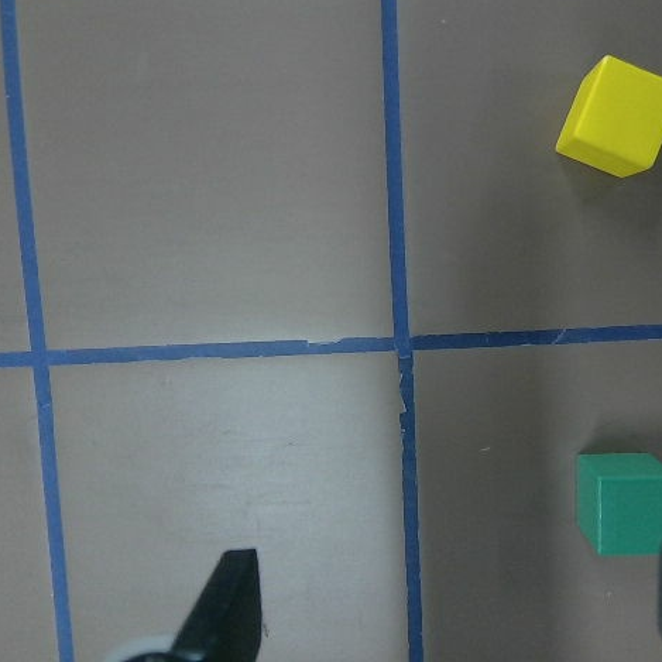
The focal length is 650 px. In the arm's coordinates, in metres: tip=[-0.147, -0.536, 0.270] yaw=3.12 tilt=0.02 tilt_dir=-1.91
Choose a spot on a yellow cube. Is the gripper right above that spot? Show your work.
Yellow cube: pixel (623, 107)
Going straight down, the gripper lands at: (420, 375)
Error right in the image ≈ 0.114 m
Error up in the image ≈ 0.160 m
Image right, in the arm's axes = (cos(yaw), sin(yaw)) = (cos(3.12), sin(3.12)) = (-1.000, 0.022)
Image up, in the arm's axes = (-sin(yaw), cos(yaw)) = (-0.022, -1.000)
Move = error right · image right + error up · image up = 0.114 · (-1.000, 0.022) + 0.160 · (-0.022, -1.000) = (-0.118, -0.157) m
Target = tip + move = (-0.147, -0.536) + (-0.118, -0.157) = (-0.265, -0.693) m
Length of the move = √((-0.118)² + (-0.157)²) = 0.196 m
Lined up (within 0.02 m)? 0.196 ≥ 0.02, so no
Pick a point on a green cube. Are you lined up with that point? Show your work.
Green cube: pixel (627, 489)
Going straight down, the gripper lands at: (420, 375)
Error right in the image ≈ 0.122 m
Error up in the image ≈ -0.062 m
Image right, in the arm's axes = (cos(yaw), sin(yaw)) = (cos(3.12), sin(3.12)) = (-1.000, 0.022)
Image up, in the arm's axes = (-sin(yaw), cos(yaw)) = (-0.022, -1.000)
Move = error right · image right + error up · image up = 0.122 · (-1.000, 0.022) + (-0.062) · (-0.022, -1.000) = (-0.121, 0.065) m
Target = tip + move = (-0.147, -0.536) + (-0.121, 0.065) = (-0.268, -0.471) m
Length of the move = √((-0.121)² + 0.065²) = 0.137 m
Lined up (within 0.02 m)? 0.137 ≥ 0.02, so no
